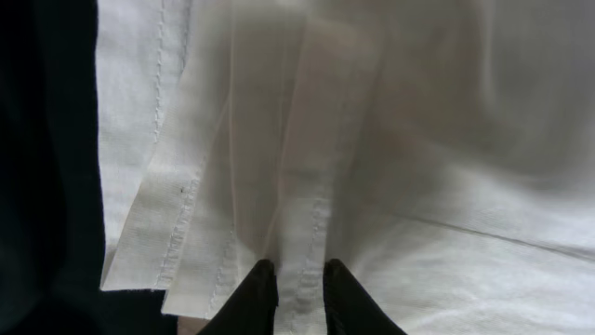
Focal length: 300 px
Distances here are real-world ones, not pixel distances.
| pixel (37, 41) to pixel (551, 175) straight line | 14.3 cm |
| pixel (183, 243) to pixel (366, 270) straight line | 5.8 cm |
| pixel (182, 183) to pixel (192, 306) straight line | 5.0 cm |
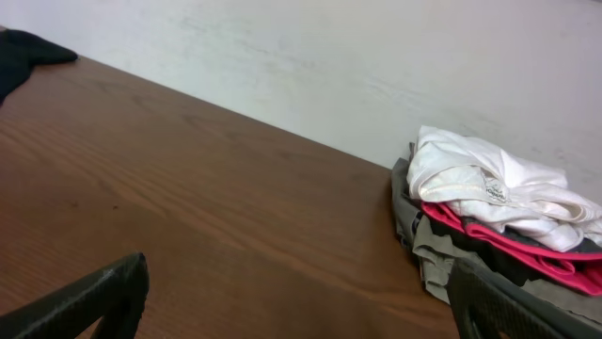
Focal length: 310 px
| pixel (89, 41) to pixel (453, 169) straight line | 78.9 cm |
| pixel (387, 47) to pixel (38, 103) straight line | 57.6 cm |
| pixel (256, 57) to pixel (492, 212) straight line | 47.6 cm |
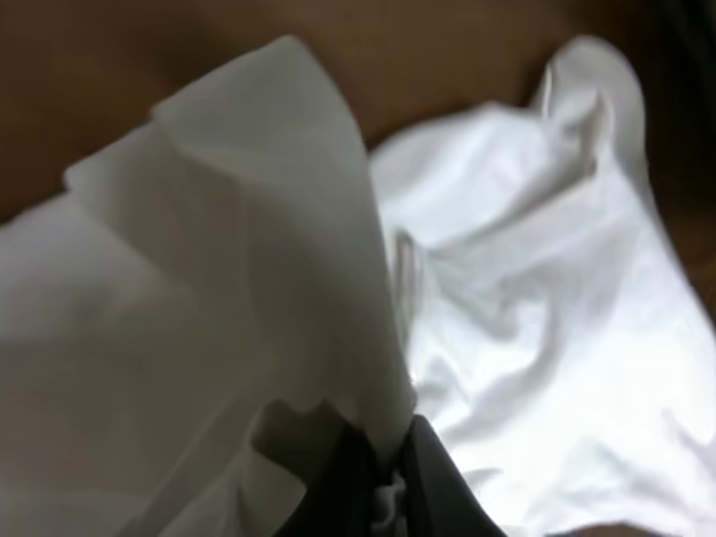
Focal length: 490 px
| pixel (622, 454) to pixel (507, 197) straight line | 12.9 cm |
| pixel (492, 45) to pixel (657, 260) straight line | 15.8 cm |
| pixel (108, 214) to pixel (454, 422) straight line | 15.8 cm |
